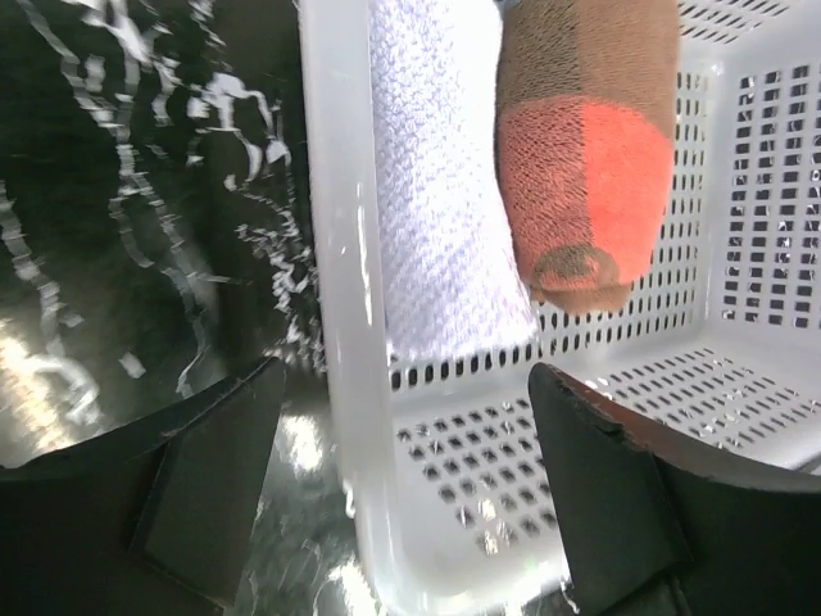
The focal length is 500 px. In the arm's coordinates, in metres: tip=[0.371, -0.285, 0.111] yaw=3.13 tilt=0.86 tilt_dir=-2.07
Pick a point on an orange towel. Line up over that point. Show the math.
Orange towel: pixel (588, 67)
Going straight down, the gripper lands at: (307, 328)
Offset right in the image ~ 0.093 m
Offset up in the image ~ 0.110 m
Image right, in the arm's axes = (cos(yaw), sin(yaw)) = (cos(3.13), sin(3.13)) = (-1.000, 0.012)
Image up, in the arm's axes = (-sin(yaw), cos(yaw)) = (-0.012, -1.000)
Move = offset right * image right + offset up * image up = 0.093 * (-1.000, 0.012) + 0.110 * (-0.012, -1.000) = (-0.094, -0.109) m
New position = tip + move = (0.371, -0.285) + (-0.094, -0.109) = (0.277, -0.394) m
Length of the move = sqrt((-0.094)**2 + (-0.109)**2) = 0.144 m
Lined up to begin with (within 0.02 m)? 0.144 >= 0.02, so no
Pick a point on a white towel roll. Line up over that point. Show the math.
White towel roll: pixel (457, 302)
Going straight down, the gripper lands at: (307, 328)
Offset right in the image ~ 0.038 m
Offset up in the image ~ 0.017 m
Image right, in the arm's axes = (cos(yaw), sin(yaw)) = (cos(3.13), sin(3.13)) = (-1.000, 0.012)
Image up, in the arm's axes = (-sin(yaw), cos(yaw)) = (-0.012, -1.000)
Move = offset right * image right + offset up * image up = 0.038 * (-1.000, 0.012) + 0.017 * (-0.012, -1.000) = (-0.038, -0.017) m
New position = tip + move = (0.371, -0.285) + (-0.038, -0.017) = (0.333, -0.302) m
Length of the move = sqrt((-0.038)**2 + (-0.017)**2) = 0.042 m
Lined up to begin with (within 0.02 m)? 0.042 >= 0.02, so no
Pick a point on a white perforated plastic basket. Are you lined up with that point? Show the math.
White perforated plastic basket: pixel (711, 352)
Going straight down, the gripper lands at: (307, 328)
Offset right in the image ~ 0.276 m
Offset up in the image ~ -0.032 m
Image right, in the arm's axes = (cos(yaw), sin(yaw)) = (cos(3.13), sin(3.13)) = (-1.000, 0.012)
Image up, in the arm's axes = (-sin(yaw), cos(yaw)) = (-0.012, -1.000)
Move = offset right * image right + offset up * image up = 0.276 * (-1.000, 0.012) + (-0.032) * (-0.012, -1.000) = (-0.276, 0.035) m
New position = tip + move = (0.371, -0.285) + (-0.276, 0.035) = (0.095, -0.250) m
Length of the move = sqrt((-0.276)**2 + 0.035**2) = 0.278 m
Lined up (within 0.02 m)? 0.278 >= 0.02, so no
